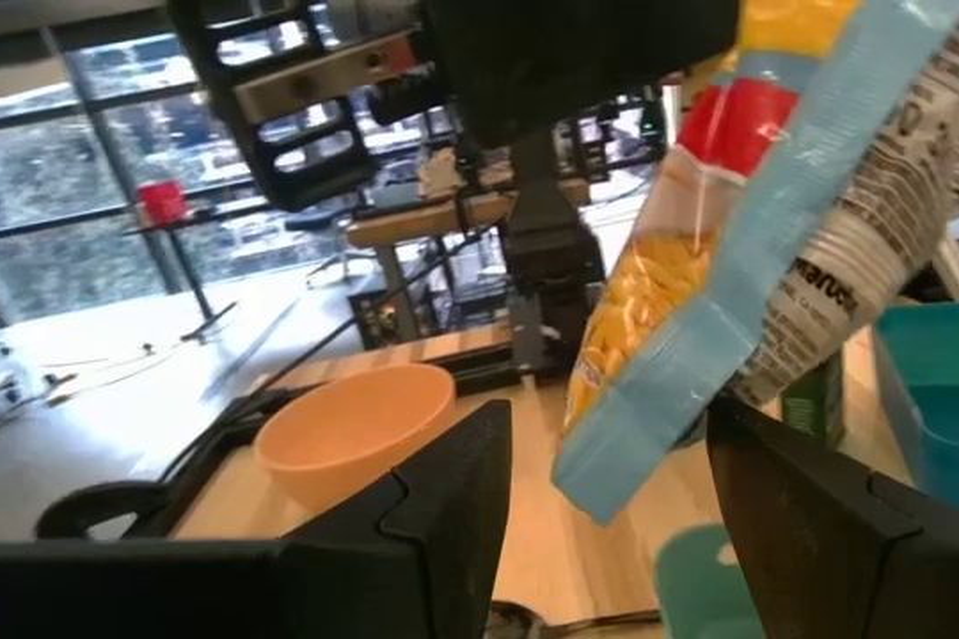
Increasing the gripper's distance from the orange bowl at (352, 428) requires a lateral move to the right.
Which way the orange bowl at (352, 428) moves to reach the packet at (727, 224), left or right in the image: right.
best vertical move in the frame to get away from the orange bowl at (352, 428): up
